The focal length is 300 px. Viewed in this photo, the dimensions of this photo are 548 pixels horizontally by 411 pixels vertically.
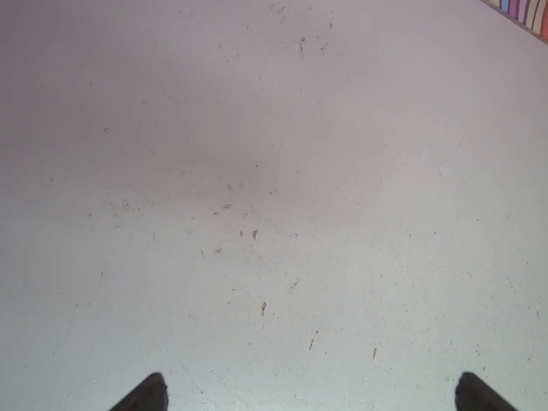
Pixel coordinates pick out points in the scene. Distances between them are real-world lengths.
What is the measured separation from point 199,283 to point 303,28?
276 mm

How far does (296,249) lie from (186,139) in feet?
0.454

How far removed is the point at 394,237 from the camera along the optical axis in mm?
311

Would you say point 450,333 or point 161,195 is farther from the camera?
point 450,333

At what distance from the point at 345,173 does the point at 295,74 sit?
0.113 meters

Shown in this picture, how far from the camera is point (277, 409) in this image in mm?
253

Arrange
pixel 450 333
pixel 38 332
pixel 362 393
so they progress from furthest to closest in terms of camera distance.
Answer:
pixel 450 333 → pixel 362 393 → pixel 38 332

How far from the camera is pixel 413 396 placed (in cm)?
28.0

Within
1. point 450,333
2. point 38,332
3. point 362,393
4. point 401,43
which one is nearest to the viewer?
point 38,332

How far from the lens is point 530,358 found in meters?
0.319

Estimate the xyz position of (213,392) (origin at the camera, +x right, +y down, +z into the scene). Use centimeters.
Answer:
(-4.9, 14.5, 24.7)

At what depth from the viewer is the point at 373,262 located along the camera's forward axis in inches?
11.80

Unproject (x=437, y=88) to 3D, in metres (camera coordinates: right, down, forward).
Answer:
(0.214, -0.143, 0.369)

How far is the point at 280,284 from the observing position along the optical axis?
27.5 centimetres

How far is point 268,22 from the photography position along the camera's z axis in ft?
1.081

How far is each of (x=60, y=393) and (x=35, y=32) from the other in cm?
26.6

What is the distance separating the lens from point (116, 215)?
0.261 meters

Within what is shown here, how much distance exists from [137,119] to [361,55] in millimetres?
253

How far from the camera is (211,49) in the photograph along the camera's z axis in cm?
30.9

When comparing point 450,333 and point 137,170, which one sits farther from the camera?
point 450,333

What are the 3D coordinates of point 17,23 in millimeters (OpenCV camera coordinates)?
(-204, -136, 276)

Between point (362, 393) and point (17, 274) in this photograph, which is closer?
point (17, 274)

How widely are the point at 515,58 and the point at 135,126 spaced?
0.525 metres
